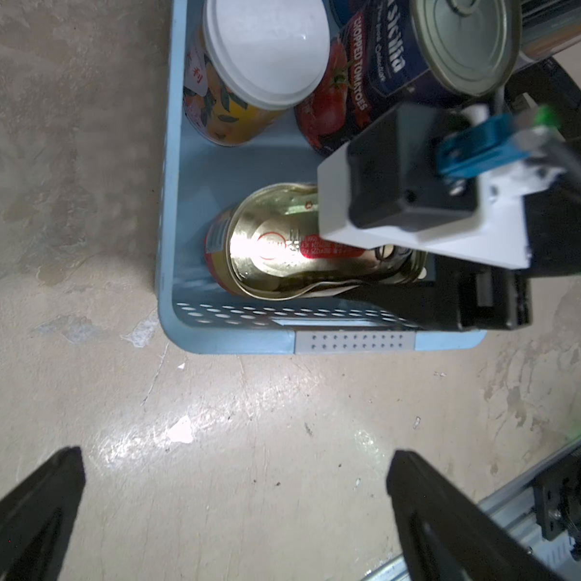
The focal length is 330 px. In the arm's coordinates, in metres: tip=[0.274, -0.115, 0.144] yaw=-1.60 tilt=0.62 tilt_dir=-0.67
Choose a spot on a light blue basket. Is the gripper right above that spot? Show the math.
Light blue basket: at (311, 329)
Where the gripper would land: (167, 367)
Gap right in the image ≈ 0.055 m
Gap up in the image ≈ 0.030 m
Image right, in the arm's axes = (cos(yaw), sin(yaw)) = (cos(-1.60), sin(-1.60)) = (-0.029, -1.000)
Image up, in the arm's axes = (-sin(yaw), cos(yaw)) = (1.000, -0.029)
Move = gap right * image right + gap up * image up = 0.055 * (-0.029, -1.000) + 0.030 * (1.000, -0.029) = (0.028, -0.056) m
Target = tip + move = (0.274, -0.115) + (0.028, -0.056) = (0.302, -0.171) m
Distance to move = sqrt(0.028^2 + (-0.056)^2) = 0.063 m
Lined up (within 0.02 m)? 0.063 >= 0.02, so no
